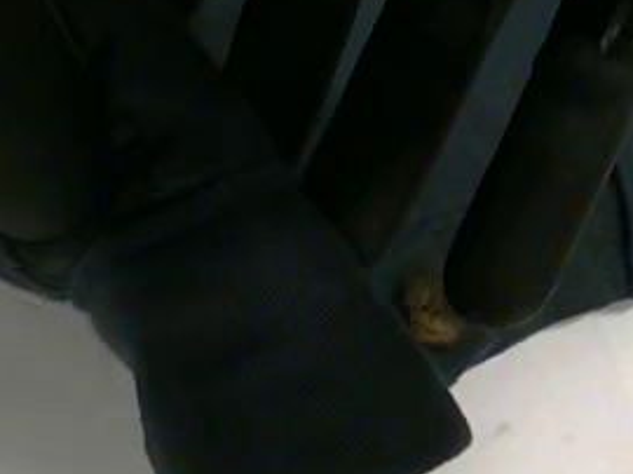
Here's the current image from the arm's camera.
The picture puts pixel <15, 360> at a depth of 19.9 cm.
Seen from the camera, pixel <33, 447> lies at a depth of 19.6 cm.
The estimated distance from pixel <33, 447> to pixel <523, 362> is 14.5 cm.
Measured from the camera, pixel <523, 362> is 27.5 cm away.
Pixel <484, 442> lies at roughly 25.9 cm from the camera.
From where the picture was taken, pixel <491, 118> is about 28.9 cm away.
Comparing pixel <502, 353> with pixel <62, 378>, the nearer to the camera is pixel <62, 378>.
